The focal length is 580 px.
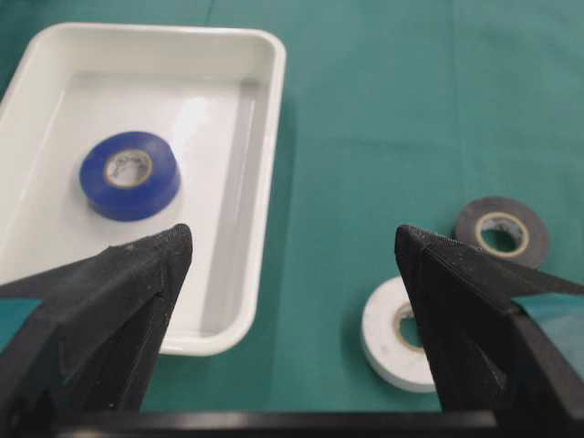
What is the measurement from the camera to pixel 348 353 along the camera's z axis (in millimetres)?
397

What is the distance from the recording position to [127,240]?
44.7cm

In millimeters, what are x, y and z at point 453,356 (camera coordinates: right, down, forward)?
(38, 32, 131)

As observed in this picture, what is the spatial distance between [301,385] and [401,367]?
0.07m

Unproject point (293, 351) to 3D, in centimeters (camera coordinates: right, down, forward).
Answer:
(0.7, 9.4, 39.9)

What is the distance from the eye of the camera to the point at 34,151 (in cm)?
49.2

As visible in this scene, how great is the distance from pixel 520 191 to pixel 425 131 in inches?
3.65

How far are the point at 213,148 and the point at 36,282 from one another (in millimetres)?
391

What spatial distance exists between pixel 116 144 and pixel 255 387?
223 millimetres

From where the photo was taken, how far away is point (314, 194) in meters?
0.47

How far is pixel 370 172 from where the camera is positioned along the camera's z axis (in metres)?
0.48

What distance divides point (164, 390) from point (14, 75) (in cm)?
30.4

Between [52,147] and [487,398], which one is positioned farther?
[52,147]

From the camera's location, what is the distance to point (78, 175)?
481 millimetres

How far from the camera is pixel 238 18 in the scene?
0.58 meters

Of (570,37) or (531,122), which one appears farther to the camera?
(570,37)

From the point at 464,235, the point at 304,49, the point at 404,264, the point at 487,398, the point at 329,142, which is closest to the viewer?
the point at 487,398

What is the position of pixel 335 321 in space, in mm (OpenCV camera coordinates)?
(36, 76, 409)

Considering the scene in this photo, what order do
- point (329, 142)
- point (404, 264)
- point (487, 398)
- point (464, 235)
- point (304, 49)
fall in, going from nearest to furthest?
point (487, 398) < point (404, 264) < point (464, 235) < point (329, 142) < point (304, 49)

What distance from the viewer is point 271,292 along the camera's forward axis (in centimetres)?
42.2

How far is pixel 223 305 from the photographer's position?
0.42 meters

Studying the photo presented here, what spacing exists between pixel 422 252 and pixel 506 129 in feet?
1.32
